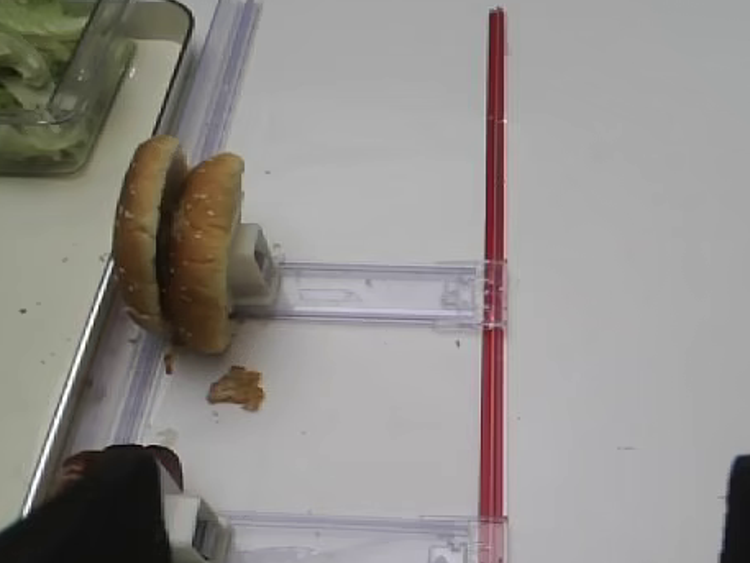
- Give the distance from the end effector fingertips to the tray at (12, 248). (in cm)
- 38.3cm
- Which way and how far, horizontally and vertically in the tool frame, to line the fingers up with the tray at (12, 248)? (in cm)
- 22.5cm to the left, 5.9cm down
